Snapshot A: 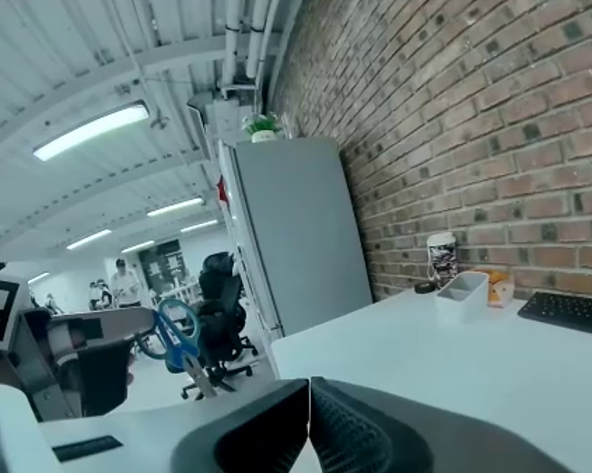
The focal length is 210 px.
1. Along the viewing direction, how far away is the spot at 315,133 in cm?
roughly 134.8 cm
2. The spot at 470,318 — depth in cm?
roughly 36.5 cm
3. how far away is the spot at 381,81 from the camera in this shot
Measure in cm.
roughly 71.3 cm
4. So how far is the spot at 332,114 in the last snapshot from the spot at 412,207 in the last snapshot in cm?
roughly 71.0 cm
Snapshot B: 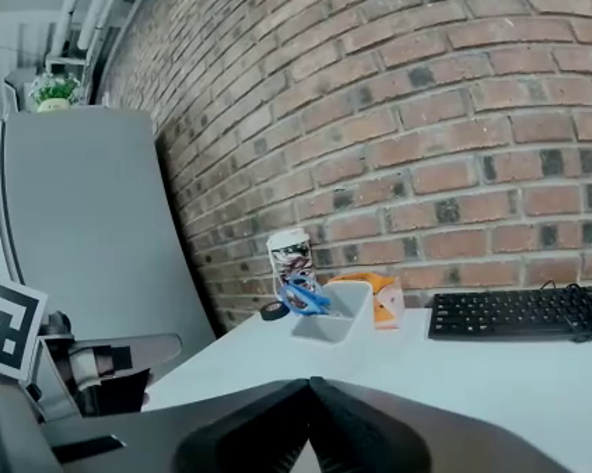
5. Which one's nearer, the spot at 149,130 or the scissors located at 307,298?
the scissors located at 307,298
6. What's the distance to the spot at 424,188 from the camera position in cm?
roughly 32.4 cm
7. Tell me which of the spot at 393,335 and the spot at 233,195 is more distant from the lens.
the spot at 233,195
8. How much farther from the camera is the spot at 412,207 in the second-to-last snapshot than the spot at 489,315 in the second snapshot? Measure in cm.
51.3 cm
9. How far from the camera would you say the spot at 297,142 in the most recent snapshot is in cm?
roughly 44.2 cm
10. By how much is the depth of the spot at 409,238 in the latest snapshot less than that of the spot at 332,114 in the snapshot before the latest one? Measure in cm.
74.7 cm
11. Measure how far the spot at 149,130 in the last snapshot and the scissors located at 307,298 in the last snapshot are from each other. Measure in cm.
roughly 78.7 cm
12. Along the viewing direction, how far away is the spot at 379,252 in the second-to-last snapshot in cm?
roughly 97.8 cm
